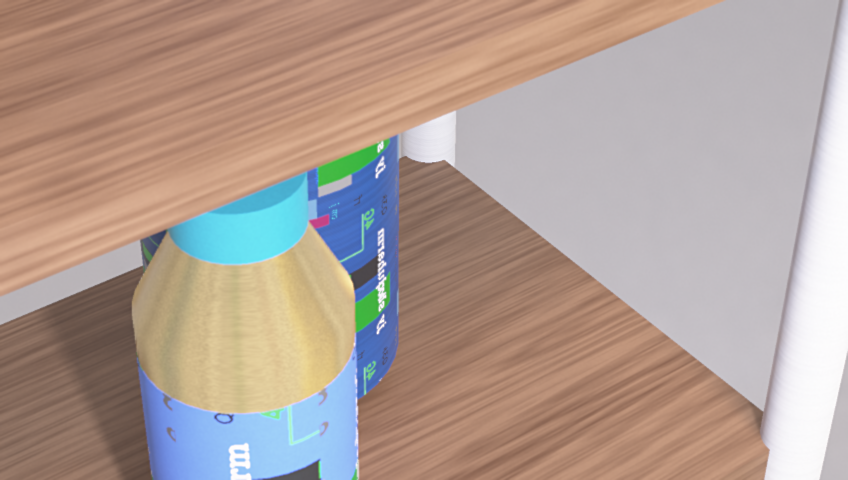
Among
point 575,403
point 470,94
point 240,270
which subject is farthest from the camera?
point 575,403

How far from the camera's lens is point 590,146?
2354mm

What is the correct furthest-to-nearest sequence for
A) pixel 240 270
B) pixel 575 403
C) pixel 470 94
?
1. pixel 575 403
2. pixel 240 270
3. pixel 470 94

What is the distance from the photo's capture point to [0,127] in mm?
285

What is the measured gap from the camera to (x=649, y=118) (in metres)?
2.41

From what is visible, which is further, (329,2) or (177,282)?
(177,282)

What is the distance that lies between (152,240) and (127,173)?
0.527 ft

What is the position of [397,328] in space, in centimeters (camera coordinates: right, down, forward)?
(-0.7, 2.4, 47.4)

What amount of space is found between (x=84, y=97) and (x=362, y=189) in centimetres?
13.6

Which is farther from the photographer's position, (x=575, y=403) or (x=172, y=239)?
(x=575, y=403)

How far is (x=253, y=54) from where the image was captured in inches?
11.95

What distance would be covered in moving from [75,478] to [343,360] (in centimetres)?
10.6

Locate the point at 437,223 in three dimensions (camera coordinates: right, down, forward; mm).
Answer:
(4, -5, 533)

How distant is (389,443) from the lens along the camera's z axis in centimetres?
45.8

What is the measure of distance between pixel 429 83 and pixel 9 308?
1843 mm

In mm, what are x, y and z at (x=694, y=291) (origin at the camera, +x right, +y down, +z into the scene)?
(331, 63, 2114)

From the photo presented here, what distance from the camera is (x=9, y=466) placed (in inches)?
17.70

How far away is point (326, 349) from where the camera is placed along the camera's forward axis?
36.9 centimetres

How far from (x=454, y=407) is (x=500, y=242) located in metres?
0.07

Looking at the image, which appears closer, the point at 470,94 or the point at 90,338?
the point at 470,94

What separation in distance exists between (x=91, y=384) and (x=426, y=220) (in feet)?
0.39

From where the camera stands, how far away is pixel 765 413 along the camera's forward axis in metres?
0.46

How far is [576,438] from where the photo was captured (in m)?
0.46
